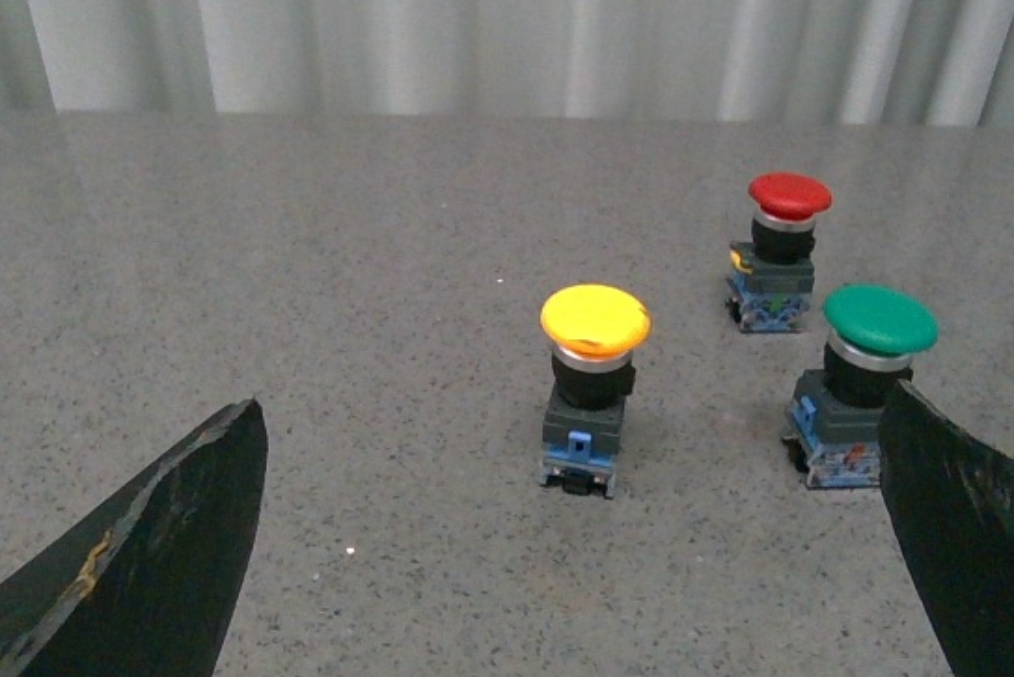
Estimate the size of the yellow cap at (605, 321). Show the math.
True size ≈ 3.7 cm
Opposite edges: (541, 321), (649, 321)
Apparent size = 649 - 541 = 108 px
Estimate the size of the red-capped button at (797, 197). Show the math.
True size ≈ 3.7 cm
Opposite edges: (749, 188), (830, 204)
Apparent size = √((830 - 749)² + (204 - 188)²) = 83 px
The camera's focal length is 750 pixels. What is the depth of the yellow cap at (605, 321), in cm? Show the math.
Distance from the camera = focal length × true size / apparent size = 750 × 3.7 / 108 = 25.7 cm
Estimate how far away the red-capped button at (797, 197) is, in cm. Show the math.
Distance from the camera = focal length × true size / apparent size = 750 × 3.7 / 83 = 33.4 cm
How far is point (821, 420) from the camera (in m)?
0.277
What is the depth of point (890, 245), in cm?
46.9
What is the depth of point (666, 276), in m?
0.433
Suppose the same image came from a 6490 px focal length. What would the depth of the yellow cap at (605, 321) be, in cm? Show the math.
Distance from the camera = focal length × true size / apparent size = 6490 × 3.7 / 108 = 222.3 cm
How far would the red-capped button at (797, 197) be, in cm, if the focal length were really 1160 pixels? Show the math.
Distance from the camera = focal length × true size / apparent size = 1160 × 3.7 / 83 = 51.7 cm
